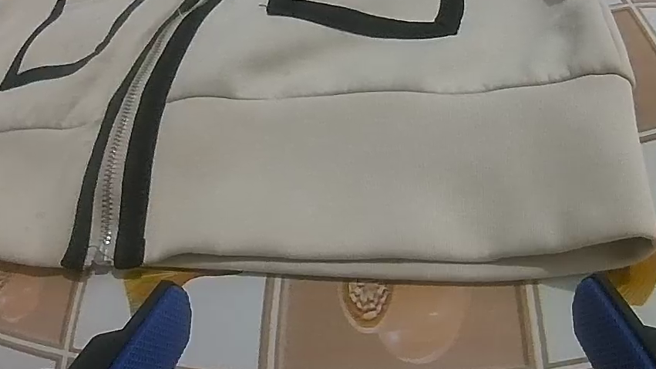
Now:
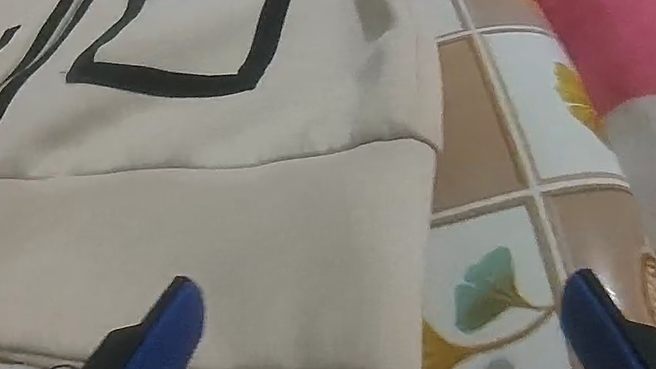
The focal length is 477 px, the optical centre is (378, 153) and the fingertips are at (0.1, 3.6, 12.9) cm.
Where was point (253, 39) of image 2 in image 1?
out of view
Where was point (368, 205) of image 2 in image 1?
[597, 119]
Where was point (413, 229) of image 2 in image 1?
[633, 140]
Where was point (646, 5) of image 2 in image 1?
out of view
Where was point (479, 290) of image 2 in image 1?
out of view
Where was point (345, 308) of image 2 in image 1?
[597, 192]
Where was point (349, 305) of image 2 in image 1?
[599, 189]
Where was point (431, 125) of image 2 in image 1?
[626, 67]
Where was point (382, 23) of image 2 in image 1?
out of view
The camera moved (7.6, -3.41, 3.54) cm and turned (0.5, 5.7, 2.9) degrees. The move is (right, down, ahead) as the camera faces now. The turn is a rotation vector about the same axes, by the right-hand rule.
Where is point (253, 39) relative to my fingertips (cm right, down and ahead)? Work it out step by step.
Match in image 1: out of view, so can't triangulate
Depth by eye ≈ 25.1 cm
Right of the camera ≈ -6.9 cm
Down from the camera ≈ -6.3 cm
Offset = (right, down, depth) − fingertips = (-6.9, -6.3, 25.1) − (0.1, 3.6, 12.9) = (-7.0, -9.9, 12.2) cm
Between the fingers? no
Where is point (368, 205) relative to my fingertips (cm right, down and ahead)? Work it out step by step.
Match in image 1: (597, 119)
Lens distortion: too large to triangulate
Depth by eye ≈ 15.8 cm
Right of the camera = (x − centre x) × depth / focal length = (368 − 378) × 15.8 / 477 = -0.3 cm
Down from the camera = (y − centre y) × depth / focal length = (205 − 153) × 15.8 / 477 = 1.7 cm
Offset = (right, down, depth) − fingertips = (-0.3, 1.7, 15.8) − (0.1, 3.6, 12.9) = (-0.4, -1.9, 2.9) cm
Between the fingers? no
